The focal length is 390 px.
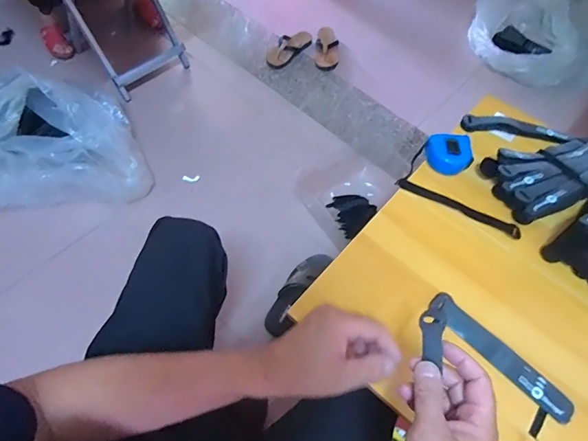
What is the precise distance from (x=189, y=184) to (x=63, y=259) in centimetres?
40.5

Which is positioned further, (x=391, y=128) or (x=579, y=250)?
(x=391, y=128)

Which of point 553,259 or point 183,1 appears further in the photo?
point 183,1

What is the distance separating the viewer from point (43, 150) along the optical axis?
1.10m

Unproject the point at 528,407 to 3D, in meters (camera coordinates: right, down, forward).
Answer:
(0.282, 0.225, 0.464)

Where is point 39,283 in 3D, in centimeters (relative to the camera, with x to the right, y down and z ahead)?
(-68.8, 17.0, 104.4)

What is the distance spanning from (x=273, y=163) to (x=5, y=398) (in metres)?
0.98

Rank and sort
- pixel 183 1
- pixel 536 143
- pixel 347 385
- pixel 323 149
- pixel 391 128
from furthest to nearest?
pixel 183 1 > pixel 391 128 > pixel 323 149 > pixel 536 143 > pixel 347 385

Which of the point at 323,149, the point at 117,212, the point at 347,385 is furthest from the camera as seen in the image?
the point at 323,149

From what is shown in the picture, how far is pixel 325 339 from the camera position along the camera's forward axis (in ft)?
1.16

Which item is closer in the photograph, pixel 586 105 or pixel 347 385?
pixel 347 385

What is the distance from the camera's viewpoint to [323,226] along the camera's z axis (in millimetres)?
1153

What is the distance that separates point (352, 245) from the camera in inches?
22.35

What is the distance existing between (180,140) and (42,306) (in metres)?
0.63

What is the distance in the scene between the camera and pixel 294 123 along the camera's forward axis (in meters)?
1.26

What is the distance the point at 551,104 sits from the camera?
1.50m

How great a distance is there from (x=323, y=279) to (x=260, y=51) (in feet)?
4.14

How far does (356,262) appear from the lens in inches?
21.95

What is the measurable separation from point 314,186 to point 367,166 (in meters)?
0.20

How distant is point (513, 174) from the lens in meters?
0.60

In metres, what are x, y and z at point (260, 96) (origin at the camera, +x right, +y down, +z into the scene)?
(-0.114, -0.422, 1.316)

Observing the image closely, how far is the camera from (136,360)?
38.6 centimetres

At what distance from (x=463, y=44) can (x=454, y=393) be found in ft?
5.80
